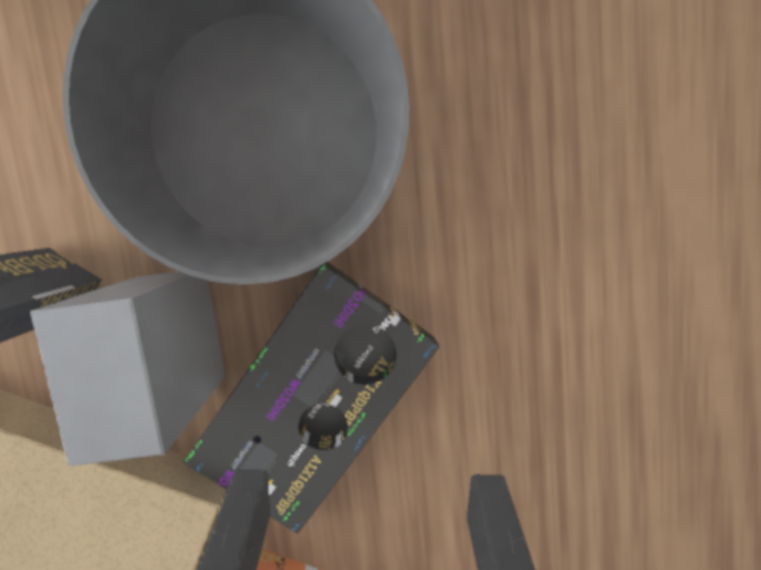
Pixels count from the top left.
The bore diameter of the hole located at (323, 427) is 23 millimeters.
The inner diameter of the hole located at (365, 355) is 28 millimeters.
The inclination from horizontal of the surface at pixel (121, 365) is 0°.
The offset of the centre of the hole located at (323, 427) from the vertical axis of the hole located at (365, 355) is 39 millimeters.
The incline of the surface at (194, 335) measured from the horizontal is 90°.
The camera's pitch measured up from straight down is 9°.
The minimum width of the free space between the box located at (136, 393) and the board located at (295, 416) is 7 millimeters.
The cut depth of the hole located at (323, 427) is 15 millimeters.
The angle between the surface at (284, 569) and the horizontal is 90°.
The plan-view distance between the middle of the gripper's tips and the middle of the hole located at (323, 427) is 24 millimeters.
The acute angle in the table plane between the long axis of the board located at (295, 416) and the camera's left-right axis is 54°.
